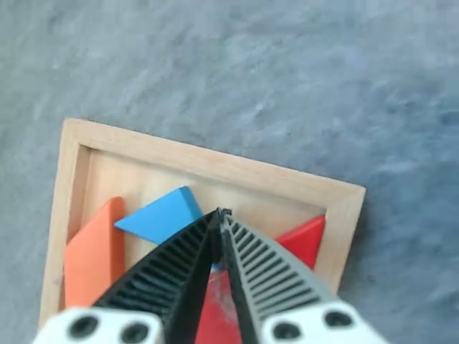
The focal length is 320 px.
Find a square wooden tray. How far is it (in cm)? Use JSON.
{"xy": [216, 161], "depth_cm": 14.0}
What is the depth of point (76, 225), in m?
0.174
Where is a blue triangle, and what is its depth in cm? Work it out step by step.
Location: (161, 216)
Edges: (134, 234), (195, 200)
Size in pixels = √((195 − 134)² + (234 − 200)²) = 70 px
Real size ≈ 3.3 cm
Depth = focal length × real size ÷ size in pixels = 320 × 3.3 ÷ 70 = 15.1 cm
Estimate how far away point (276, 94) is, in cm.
13.6
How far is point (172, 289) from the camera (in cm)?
8.8
